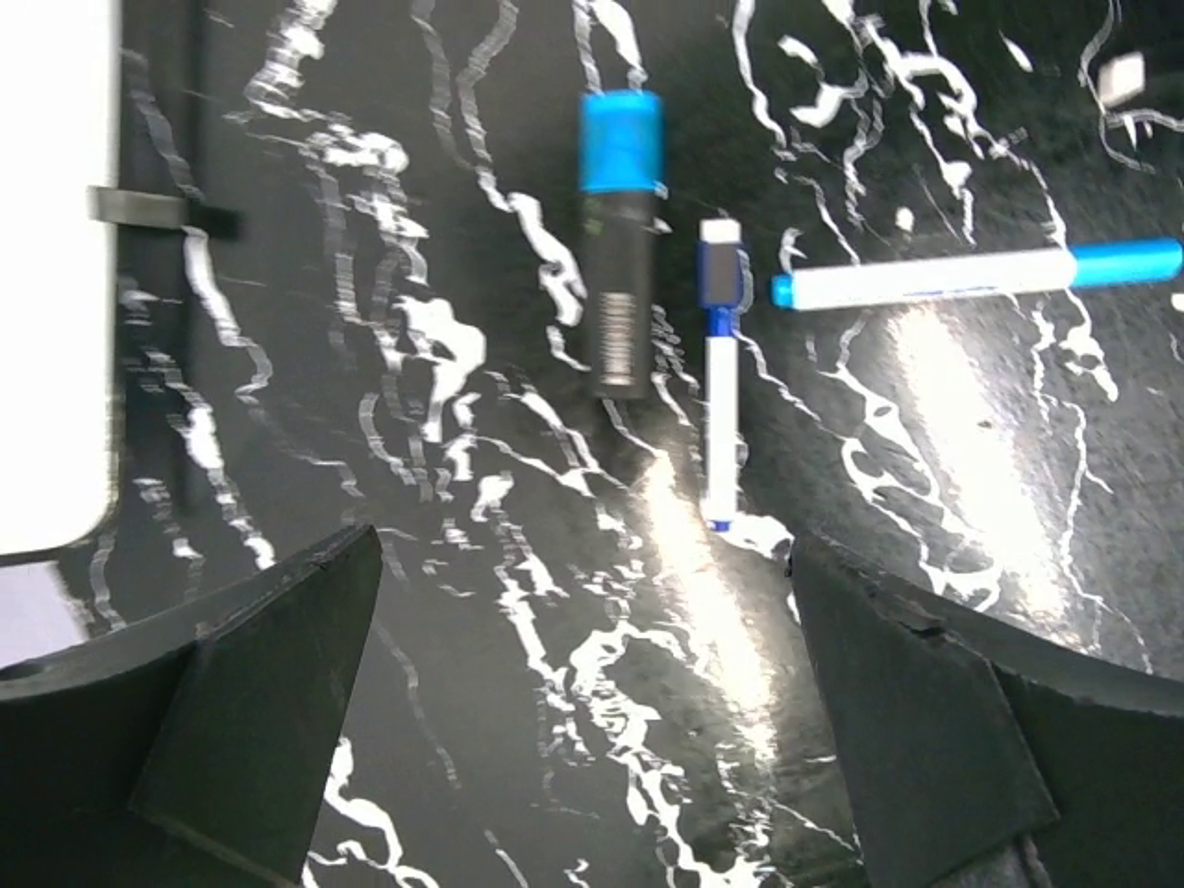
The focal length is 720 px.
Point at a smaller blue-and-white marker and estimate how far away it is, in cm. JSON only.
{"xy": [722, 250], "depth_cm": 25.0}
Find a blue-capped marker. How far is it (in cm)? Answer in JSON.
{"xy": [618, 121], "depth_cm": 24.7}
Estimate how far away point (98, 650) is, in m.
0.082
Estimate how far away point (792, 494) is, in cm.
26.7
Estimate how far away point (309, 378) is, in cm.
30.5
